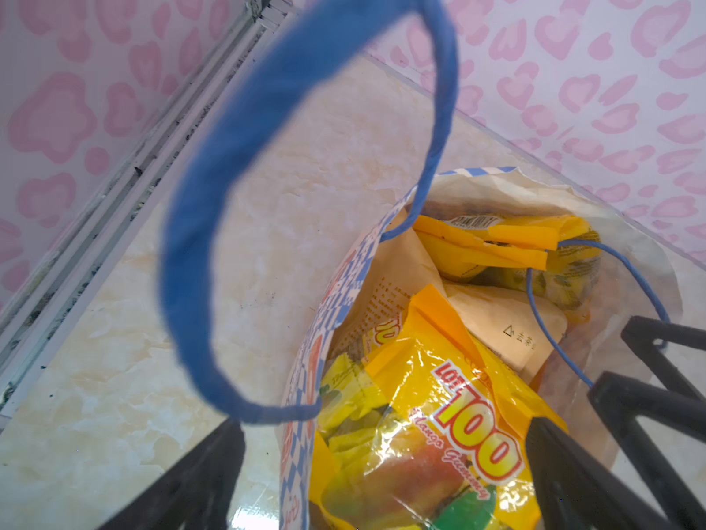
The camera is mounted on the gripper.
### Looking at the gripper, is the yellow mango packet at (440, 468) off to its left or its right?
In this image, the yellow mango packet at (440, 468) sits on the gripper's right.

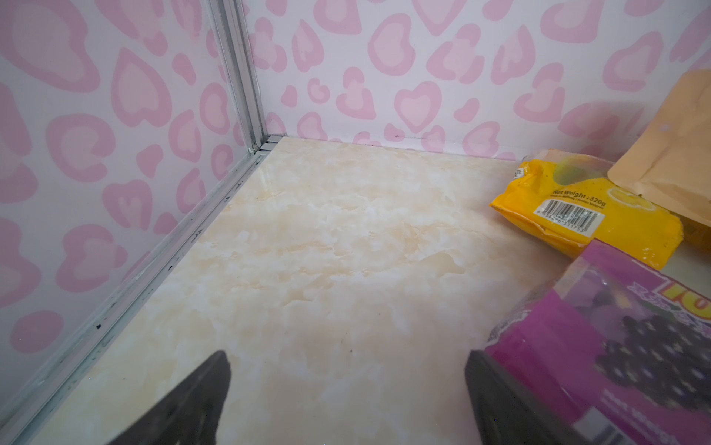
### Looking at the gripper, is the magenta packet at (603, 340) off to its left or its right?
In this image, the magenta packet at (603, 340) sits on the gripper's right.

